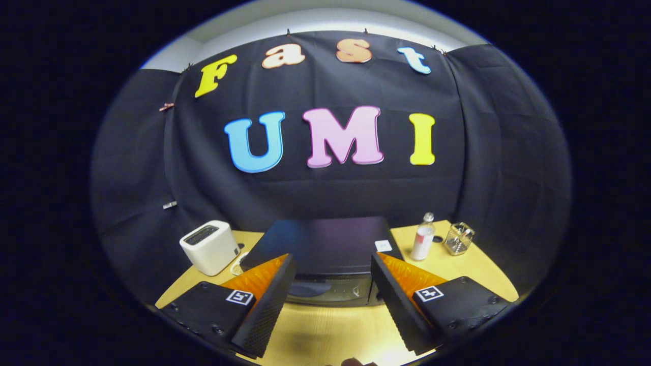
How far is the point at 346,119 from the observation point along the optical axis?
0.716 meters

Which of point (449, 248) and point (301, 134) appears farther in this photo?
point (301, 134)

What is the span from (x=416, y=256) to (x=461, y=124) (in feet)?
3.070

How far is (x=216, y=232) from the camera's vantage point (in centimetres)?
47.4

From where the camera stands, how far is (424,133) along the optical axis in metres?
0.738

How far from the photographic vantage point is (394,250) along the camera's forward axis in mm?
298

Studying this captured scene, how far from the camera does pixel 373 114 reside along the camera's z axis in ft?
2.330

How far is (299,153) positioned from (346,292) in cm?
66.6

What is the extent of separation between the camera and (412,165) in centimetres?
78.1

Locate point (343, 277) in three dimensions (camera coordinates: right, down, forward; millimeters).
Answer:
(23, 179, 256)

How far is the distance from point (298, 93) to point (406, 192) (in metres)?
0.800

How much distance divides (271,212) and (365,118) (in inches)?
28.19

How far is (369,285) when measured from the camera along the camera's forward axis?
0.266 metres

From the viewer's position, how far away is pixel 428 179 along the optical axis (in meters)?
0.803

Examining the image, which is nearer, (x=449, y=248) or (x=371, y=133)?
(x=449, y=248)

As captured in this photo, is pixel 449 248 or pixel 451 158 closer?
pixel 449 248

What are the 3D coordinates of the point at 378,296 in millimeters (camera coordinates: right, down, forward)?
(105, 266, 279)

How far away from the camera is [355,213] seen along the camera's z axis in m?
0.836

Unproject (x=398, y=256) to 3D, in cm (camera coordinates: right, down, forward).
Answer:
(13.2, 14.8, 27.9)

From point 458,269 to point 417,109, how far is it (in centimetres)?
86.5

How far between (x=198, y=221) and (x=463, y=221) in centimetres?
168.9
